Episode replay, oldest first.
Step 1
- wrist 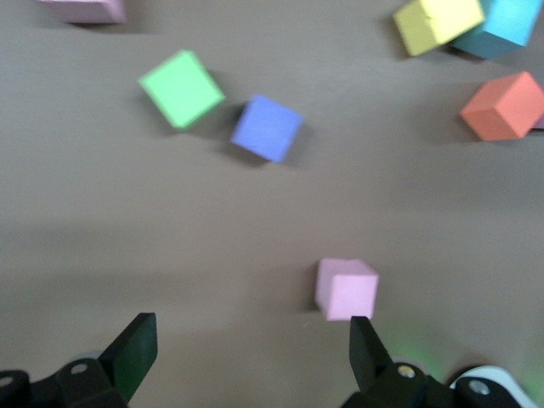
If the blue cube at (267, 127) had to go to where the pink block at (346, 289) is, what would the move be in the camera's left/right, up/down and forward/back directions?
right 9.7 centimetres / down 19.0 centimetres / forward 3.7 centimetres
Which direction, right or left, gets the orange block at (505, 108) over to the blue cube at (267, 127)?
left
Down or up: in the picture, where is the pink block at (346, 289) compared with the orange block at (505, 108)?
down
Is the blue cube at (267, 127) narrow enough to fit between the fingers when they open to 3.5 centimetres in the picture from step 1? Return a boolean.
false
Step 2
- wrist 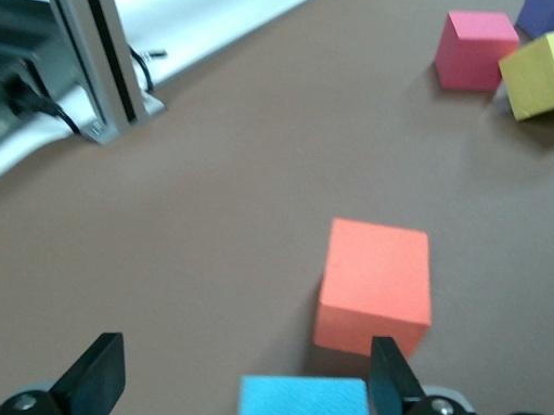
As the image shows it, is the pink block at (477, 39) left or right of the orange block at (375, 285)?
right
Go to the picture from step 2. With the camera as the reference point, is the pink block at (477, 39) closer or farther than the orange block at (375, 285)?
farther
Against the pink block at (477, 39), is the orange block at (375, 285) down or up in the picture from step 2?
down
